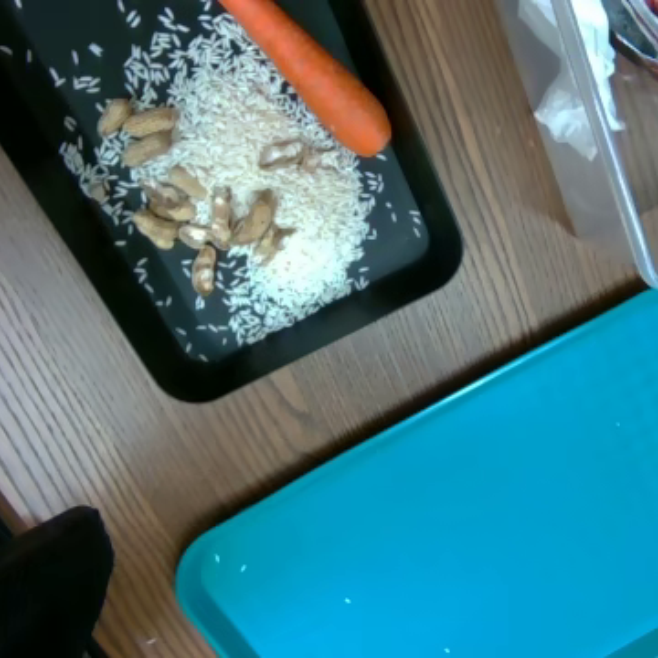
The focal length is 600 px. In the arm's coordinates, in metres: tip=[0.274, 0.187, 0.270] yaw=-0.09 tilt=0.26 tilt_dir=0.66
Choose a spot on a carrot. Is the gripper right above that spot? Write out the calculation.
Carrot: pixel (309, 77)
Going straight down, the gripper lands at: (305, 263)
Error right in the image ≈ 0.005 m
Error up in the image ≈ 0.101 m
Image right, in the arm's axes = (cos(yaw), sin(yaw)) = (cos(-0.09), sin(-0.09)) = (0.996, -0.090)
Image up, in the arm's axes = (-sin(yaw), cos(yaw)) = (0.090, 0.996)
Move = error right × image right + error up × image up = 0.005 × (0.996, -0.090) + 0.101 × (0.090, 0.996) = (0.014, 0.100) m
Goal = tip + move = (0.274, 0.187) + (0.014, 0.100) = (0.288, 0.287) m
Length of the move = √(0.014² + 0.100²) = 0.101 m
Lined up (within 0.02 m)? 0.101 ≥ 0.02, so no
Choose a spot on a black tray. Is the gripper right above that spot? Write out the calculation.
Black tray: pixel (410, 275)
Going straight down, the gripper lands at: (305, 263)
Error right in the image ≈ 0.063 m
Error up in the image ≈ -0.008 m
Image right, in the arm's axes = (cos(yaw), sin(yaw)) = (cos(-0.09), sin(-0.09)) = (0.996, -0.090)
Image up, in the arm's axes = (-sin(yaw), cos(yaw)) = (0.090, 0.996)
Move = error right × image right + error up × image up = 0.063 × (0.996, -0.090) + (-0.008) × (0.090, 0.996) = (0.062, -0.014) m
Goal = tip + move = (0.274, 0.187) + (0.062, -0.014) = (0.336, 0.173) m
Length of the move = √(0.062² + (-0.014)²) = 0.064 m
Lined up (within 0.02 m)? 0.064 ≥ 0.02, so no
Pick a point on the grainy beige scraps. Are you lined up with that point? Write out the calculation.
Grainy beige scraps: pixel (227, 192)
Going straight down, the gripper lands at: (305, 263)
Error right in the image ≈ -0.042 m
Error up in the image ≈ 0.041 m
Image right, in the arm's axes = (cos(yaw), sin(yaw)) = (cos(-0.09), sin(-0.09)) = (0.996, -0.090)
Image up, in the arm's axes = (-sin(yaw), cos(yaw)) = (0.090, 0.996)
Move = error right × image right + error up × image up = -0.042 × (0.996, -0.090) + 0.041 × (0.090, 0.996) = (-0.038, 0.045) m
Goal = tip + move = (0.274, 0.187) + (-0.038, 0.045) = (0.236, 0.232) m
Length of the move = √((-0.038)² + 0.045²) = 0.059 m
Lined up (within 0.02 m)? 0.059 ≥ 0.02, so no
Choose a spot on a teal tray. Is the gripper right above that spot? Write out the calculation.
Teal tray: pixel (540, 494)
Going straight down, the gripper lands at: (305, 263)
Error right in the image ≈ 0.162 m
Error up in the image ≈ -0.173 m
Image right, in the arm's axes = (cos(yaw), sin(yaw)) = (cos(-0.09), sin(-0.09)) = (0.996, -0.090)
Image up, in the arm's axes = (-sin(yaw), cos(yaw)) = (0.090, 0.996)
Move = error right × image right + error up × image up = 0.162 × (0.996, -0.090) + (-0.173) × (0.090, 0.996) = (0.146, -0.187) m
Goal = tip + move = (0.274, 0.187) + (0.146, -0.187) = (0.420, 0.000) m
Length of the move = √(0.146² + (-0.187)²) = 0.237 m
Lined up (within 0.02 m)? 0.237 ≥ 0.02, so no
